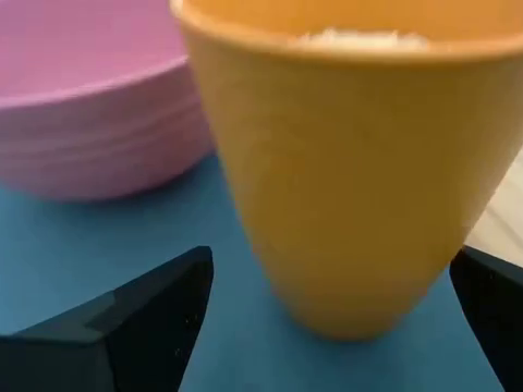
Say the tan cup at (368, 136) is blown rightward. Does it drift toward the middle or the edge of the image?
the edge
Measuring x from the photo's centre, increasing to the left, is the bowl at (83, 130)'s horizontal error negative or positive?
positive
